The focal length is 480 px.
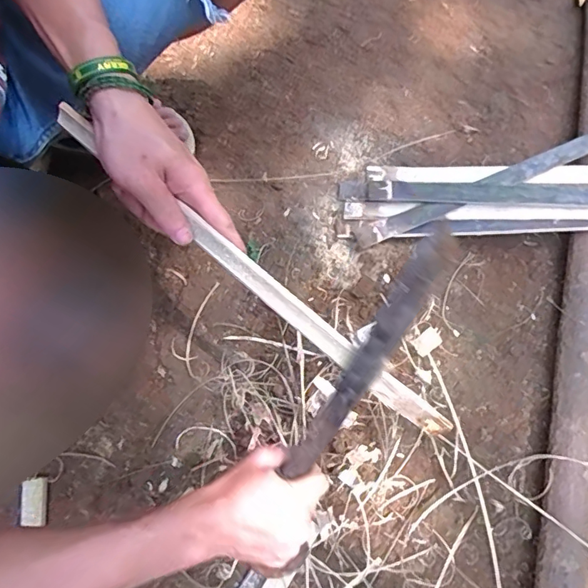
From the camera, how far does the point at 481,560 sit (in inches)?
24.82

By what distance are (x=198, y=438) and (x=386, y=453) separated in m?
0.25

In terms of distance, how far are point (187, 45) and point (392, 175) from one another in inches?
15.32

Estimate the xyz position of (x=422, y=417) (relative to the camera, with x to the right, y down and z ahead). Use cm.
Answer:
(11.2, 10.8, 42.2)

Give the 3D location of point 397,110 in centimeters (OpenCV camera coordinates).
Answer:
(16.4, -29.0, 76.3)

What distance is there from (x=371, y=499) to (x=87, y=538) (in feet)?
1.27

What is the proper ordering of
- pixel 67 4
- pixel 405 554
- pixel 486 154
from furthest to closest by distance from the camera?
pixel 486 154, pixel 405 554, pixel 67 4

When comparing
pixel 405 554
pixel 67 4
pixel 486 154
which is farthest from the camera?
pixel 486 154

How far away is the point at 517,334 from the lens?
0.70m

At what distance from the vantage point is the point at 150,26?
17.74 inches

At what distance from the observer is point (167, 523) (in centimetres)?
40.0

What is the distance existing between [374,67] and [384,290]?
0.38 meters

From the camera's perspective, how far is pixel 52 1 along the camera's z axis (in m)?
0.35

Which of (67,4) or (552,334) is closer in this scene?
(67,4)

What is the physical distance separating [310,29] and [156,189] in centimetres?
57.9

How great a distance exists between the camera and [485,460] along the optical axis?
65.3 cm

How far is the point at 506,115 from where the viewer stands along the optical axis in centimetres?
77.8

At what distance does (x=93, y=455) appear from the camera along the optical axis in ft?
2.09

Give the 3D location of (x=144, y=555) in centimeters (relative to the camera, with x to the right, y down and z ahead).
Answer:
(-12.1, 21.2, 39.0)

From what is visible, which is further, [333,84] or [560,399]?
[333,84]

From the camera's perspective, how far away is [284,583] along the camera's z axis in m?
0.60

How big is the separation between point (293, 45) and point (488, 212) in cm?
42.4

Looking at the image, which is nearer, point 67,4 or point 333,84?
point 67,4
